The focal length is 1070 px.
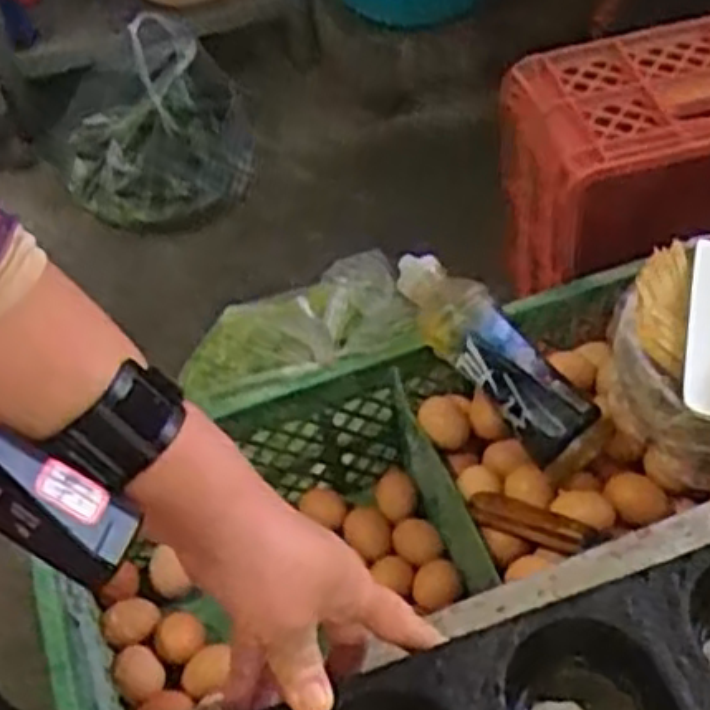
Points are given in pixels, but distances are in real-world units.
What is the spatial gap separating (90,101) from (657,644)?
153.4 cm

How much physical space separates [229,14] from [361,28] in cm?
25.0

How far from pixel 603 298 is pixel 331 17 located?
3.886 feet

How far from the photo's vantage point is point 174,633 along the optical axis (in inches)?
36.33

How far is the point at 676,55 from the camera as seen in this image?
3.300 ft

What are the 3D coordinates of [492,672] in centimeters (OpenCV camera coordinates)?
(6.3, 14.6, 49.2)

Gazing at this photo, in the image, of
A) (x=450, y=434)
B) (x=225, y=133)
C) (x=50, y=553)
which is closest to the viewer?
(x=50, y=553)

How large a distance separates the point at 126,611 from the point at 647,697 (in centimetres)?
56.0

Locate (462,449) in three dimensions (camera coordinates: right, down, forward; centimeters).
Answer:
(9.7, 8.5, 95.9)

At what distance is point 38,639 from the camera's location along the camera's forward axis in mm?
785

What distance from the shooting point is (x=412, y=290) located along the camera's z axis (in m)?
0.906

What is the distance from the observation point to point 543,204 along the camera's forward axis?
0.992 m

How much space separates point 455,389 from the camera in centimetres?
95.0

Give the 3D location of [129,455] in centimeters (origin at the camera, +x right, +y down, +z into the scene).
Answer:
(-9.4, 4.2, 45.1)

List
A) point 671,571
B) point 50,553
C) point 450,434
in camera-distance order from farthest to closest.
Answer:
point 450,434, point 671,571, point 50,553

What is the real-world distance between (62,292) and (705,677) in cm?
33.2

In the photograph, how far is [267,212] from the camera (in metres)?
1.916

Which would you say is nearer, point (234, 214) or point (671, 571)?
point (671, 571)

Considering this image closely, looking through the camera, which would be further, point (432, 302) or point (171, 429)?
point (432, 302)

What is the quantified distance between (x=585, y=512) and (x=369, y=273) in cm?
51.2

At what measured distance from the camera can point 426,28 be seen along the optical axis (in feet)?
6.184

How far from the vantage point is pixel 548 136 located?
919 mm

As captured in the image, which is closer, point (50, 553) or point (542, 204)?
point (50, 553)
